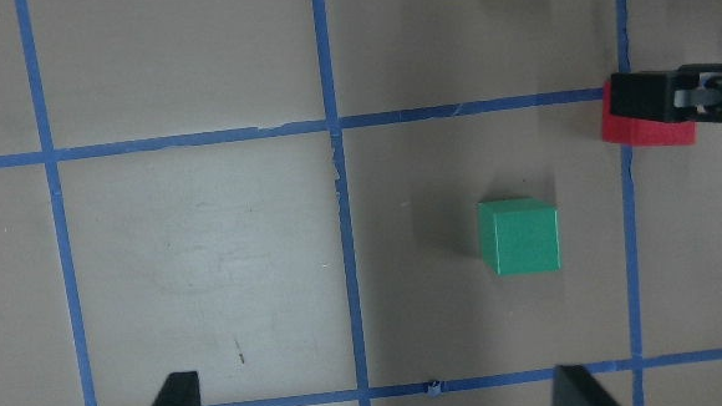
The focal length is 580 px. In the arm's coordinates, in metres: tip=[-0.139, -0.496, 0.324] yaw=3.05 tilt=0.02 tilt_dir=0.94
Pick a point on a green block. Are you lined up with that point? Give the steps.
Green block: pixel (518, 228)
Where the gripper would land: (345, 195)
Offset right in the picture ≈ 0.131 m
Offset up in the picture ≈ -0.018 m
Picture right, in the arm's axes = (cos(yaw), sin(yaw)) = (cos(3.05), sin(3.05)) = (-0.996, 0.091)
Picture up, in the arm's axes = (-sin(yaw), cos(yaw)) = (-0.091, -0.996)
Move = offset right * picture right + offset up * picture up = 0.131 * (-0.996, 0.091) + (-0.018) * (-0.091, -0.996) = (-0.129, 0.030) m
Target = tip + move = (-0.139, -0.496) + (-0.129, 0.030) = (-0.268, -0.466) m
Length of the move = sqrt((-0.129)^2 + 0.030^2) = 0.132 m
Lined up (within 0.02 m)? 0.132 >= 0.02, so no
